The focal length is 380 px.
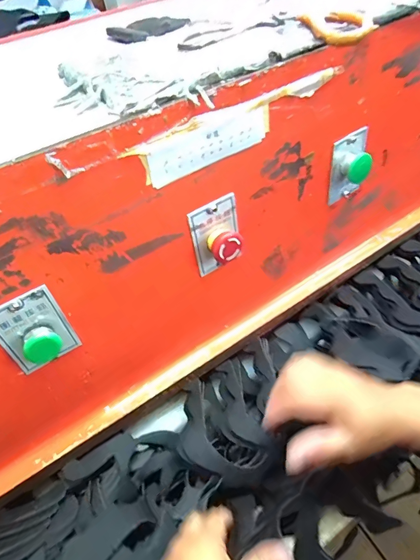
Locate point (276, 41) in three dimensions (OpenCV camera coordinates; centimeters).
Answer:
(6.5, -23.2, 36.9)

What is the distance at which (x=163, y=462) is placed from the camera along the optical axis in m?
0.481

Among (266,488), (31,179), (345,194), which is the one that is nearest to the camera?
(31,179)

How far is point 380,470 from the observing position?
0.408 meters

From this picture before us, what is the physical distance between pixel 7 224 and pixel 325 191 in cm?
38.4

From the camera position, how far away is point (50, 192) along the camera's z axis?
1.000 feet

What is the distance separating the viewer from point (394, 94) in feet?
1.573

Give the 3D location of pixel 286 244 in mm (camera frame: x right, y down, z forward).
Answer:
(106, -49, 525)

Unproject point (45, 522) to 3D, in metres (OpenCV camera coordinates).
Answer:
(-0.179, 0.263, 0.412)

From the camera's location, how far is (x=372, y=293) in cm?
60.8

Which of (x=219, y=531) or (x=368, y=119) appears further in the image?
(x=368, y=119)

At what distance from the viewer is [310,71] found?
386mm

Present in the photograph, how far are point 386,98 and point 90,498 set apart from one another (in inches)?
23.69

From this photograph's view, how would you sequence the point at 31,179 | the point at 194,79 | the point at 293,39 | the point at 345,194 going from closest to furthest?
the point at 31,179
the point at 194,79
the point at 293,39
the point at 345,194

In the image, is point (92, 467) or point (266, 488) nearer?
point (266, 488)

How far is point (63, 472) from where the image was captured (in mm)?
469

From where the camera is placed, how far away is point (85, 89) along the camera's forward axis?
36.5 centimetres

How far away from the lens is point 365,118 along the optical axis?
1.563 ft

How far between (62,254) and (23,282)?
0.041 meters

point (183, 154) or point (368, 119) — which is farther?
point (368, 119)

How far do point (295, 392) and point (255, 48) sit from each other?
335 mm

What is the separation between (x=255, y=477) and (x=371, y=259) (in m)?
0.406

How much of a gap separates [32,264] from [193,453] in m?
0.274
